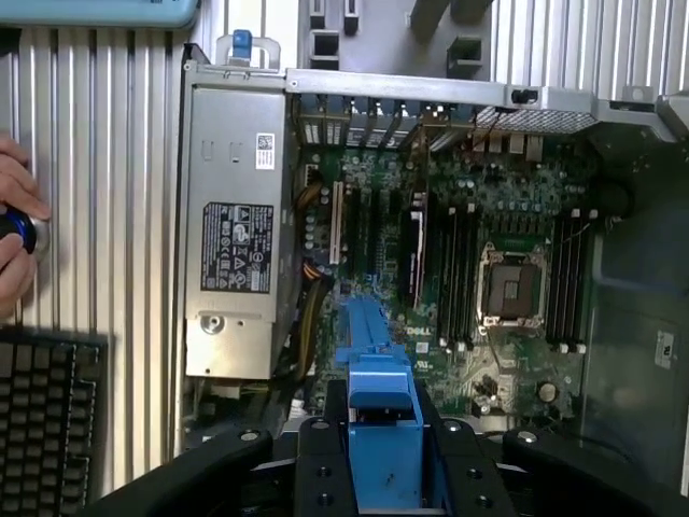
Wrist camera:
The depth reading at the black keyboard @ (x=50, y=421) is 443 millimeters.
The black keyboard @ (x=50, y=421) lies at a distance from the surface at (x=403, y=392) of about 479 millimeters.
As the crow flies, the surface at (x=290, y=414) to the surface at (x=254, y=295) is 155 millimeters.
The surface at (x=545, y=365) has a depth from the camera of 476 millimeters.
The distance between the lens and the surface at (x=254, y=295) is 310 millimeters.
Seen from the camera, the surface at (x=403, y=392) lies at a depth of 119 millimeters.
